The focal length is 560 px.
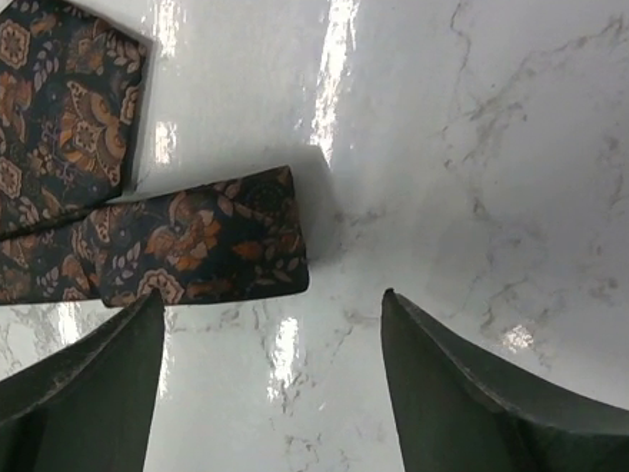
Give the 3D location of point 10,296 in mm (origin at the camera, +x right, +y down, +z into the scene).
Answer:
(-143, 29, 254)

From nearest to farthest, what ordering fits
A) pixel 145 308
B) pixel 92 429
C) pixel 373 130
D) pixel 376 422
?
1. pixel 92 429
2. pixel 145 308
3. pixel 373 130
4. pixel 376 422

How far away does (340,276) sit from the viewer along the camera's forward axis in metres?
0.17

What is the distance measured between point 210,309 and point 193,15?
102 millimetres

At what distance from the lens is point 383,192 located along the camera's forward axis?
15.5 cm

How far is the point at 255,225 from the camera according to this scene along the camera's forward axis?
0.15 m

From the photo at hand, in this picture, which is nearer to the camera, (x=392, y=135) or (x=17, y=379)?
(x=17, y=379)

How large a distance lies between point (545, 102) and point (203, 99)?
0.319ft

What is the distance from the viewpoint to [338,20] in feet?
0.47

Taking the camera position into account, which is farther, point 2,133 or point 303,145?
point 2,133

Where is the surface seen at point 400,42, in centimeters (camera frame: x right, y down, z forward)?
(2.1, -4.7, 13.7)

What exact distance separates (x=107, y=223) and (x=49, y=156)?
0.05 meters

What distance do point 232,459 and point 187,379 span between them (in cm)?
4.0

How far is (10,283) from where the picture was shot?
248 mm

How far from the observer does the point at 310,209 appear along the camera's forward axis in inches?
6.61

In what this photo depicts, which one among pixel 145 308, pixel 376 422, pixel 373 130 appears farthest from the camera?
pixel 376 422

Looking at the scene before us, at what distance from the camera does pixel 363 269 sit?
0.548 ft

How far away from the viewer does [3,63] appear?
0.657 ft

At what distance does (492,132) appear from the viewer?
13.5 centimetres

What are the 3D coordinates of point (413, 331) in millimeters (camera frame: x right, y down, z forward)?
(20, 19, 115)

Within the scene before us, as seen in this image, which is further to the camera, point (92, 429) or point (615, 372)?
point (615, 372)

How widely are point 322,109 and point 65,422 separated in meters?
0.10

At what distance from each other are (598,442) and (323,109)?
4.66 inches
